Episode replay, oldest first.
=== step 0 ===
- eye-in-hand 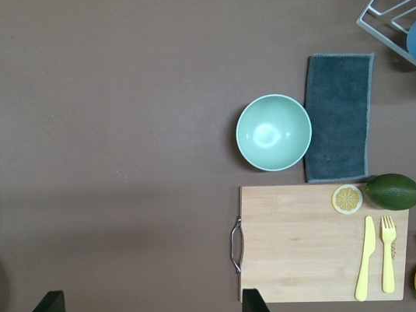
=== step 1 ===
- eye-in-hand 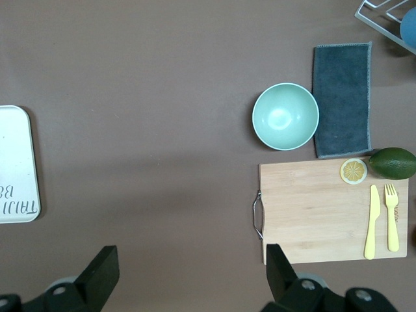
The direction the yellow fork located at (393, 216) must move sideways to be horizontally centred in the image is left.
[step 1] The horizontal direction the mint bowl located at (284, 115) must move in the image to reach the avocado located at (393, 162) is right.
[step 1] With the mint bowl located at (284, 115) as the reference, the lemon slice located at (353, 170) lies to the right in the picture.
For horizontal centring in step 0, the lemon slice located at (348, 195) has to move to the left.
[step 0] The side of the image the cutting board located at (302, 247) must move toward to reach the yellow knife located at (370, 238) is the right.
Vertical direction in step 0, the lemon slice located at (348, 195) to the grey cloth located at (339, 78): up.
